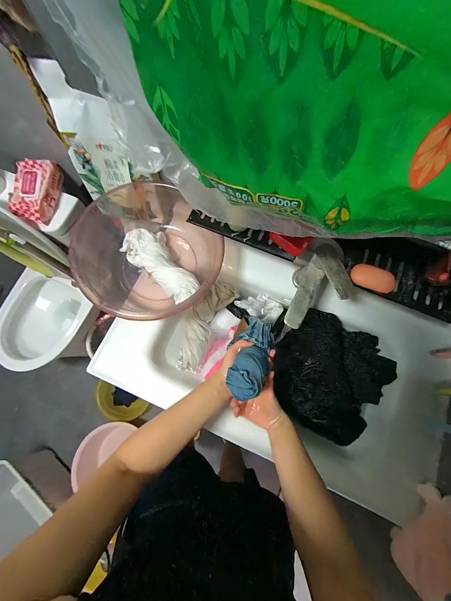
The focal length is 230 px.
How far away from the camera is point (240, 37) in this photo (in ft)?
0.46

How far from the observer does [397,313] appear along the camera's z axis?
583 millimetres

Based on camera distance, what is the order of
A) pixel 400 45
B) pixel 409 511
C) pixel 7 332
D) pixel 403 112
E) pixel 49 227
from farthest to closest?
pixel 7 332 > pixel 49 227 > pixel 409 511 > pixel 403 112 > pixel 400 45

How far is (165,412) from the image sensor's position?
0.41 m

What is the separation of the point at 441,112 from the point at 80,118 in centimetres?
58.2

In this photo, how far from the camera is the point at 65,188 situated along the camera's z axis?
73.5cm

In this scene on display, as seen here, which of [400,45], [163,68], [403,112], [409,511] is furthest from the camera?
[409,511]

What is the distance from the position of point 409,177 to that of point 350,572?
0.46 m

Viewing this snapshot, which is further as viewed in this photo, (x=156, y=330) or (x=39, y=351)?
(x=39, y=351)

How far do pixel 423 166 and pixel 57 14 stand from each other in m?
0.33

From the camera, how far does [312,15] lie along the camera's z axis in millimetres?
128

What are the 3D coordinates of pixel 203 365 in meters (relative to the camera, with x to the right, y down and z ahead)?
(-0.060, 0.178, 0.629)

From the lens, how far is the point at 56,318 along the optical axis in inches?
47.63

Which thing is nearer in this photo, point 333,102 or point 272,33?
point 272,33

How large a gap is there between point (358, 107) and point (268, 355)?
1.285 feet

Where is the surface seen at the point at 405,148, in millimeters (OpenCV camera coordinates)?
(131, -110, 167)

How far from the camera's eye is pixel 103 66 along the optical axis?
22.4cm

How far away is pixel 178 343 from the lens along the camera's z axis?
645mm

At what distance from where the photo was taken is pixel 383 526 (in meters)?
0.49

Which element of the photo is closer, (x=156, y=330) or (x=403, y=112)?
(x=403, y=112)

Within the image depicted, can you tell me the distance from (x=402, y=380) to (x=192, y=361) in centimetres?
52.9

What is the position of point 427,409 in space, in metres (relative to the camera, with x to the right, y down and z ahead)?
(0.468, 0.253, 0.532)

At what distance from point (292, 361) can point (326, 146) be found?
489mm
